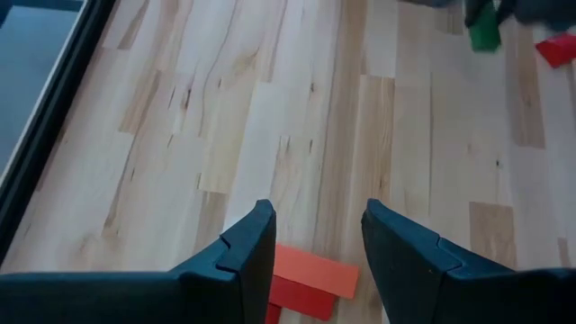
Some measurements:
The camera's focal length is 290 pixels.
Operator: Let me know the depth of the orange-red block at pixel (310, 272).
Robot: 283mm or so.
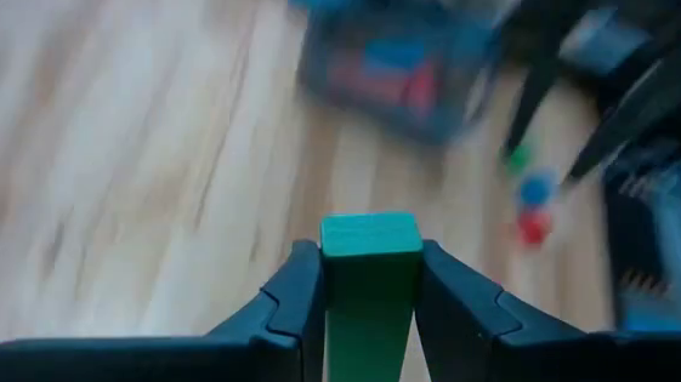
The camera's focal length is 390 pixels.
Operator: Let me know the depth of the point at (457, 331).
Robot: 71mm or so.
